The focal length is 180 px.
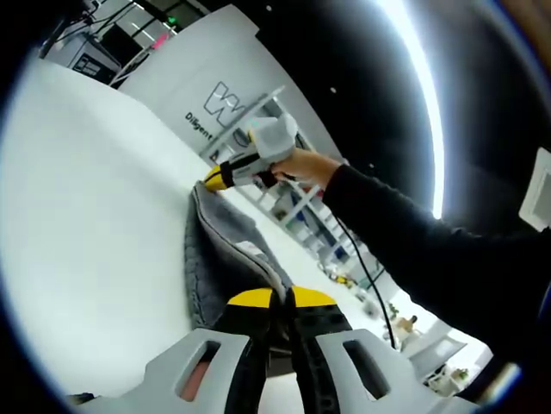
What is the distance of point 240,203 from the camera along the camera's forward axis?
823 millimetres

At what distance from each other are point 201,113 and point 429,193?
13.406 ft

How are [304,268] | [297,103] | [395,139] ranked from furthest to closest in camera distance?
[297,103]
[395,139]
[304,268]

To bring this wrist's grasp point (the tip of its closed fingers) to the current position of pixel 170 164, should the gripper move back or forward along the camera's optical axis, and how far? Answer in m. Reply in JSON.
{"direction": "forward", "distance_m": 0.234}

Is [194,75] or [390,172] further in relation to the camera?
[390,172]

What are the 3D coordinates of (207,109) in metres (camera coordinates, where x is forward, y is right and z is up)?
(2.218, -1.020, 1.398)

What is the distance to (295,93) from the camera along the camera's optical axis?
2699 millimetres

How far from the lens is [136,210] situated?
13.8cm

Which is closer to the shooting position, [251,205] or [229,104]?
[251,205]

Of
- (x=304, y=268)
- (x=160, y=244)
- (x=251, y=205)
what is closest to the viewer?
(x=160, y=244)

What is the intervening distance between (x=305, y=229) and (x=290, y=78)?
8.915 ft

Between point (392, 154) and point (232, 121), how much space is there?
2716 mm

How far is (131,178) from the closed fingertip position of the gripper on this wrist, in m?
0.199

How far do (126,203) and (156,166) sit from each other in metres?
0.169

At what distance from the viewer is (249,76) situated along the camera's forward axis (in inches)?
88.79

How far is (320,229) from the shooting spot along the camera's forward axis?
415.2cm

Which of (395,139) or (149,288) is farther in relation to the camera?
(395,139)

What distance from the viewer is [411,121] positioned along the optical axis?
1.852 m

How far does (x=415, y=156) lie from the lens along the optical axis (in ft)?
7.459

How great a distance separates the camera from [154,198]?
0.188m

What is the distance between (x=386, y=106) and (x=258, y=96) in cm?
194.2

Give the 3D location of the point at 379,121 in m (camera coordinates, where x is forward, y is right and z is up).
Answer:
(2.318, 1.569, 1.331)

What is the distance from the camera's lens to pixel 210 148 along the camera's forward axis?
199.1 centimetres

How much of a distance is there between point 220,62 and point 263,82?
755 mm

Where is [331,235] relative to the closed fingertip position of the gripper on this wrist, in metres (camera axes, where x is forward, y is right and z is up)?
(3.995, 1.222, -0.635)

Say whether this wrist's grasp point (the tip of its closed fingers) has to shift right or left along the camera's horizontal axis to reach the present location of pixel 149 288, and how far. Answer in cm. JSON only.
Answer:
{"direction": "left", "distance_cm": 8.3}

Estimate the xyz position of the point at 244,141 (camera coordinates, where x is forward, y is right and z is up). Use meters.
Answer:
(2.655, -0.523, 1.006)
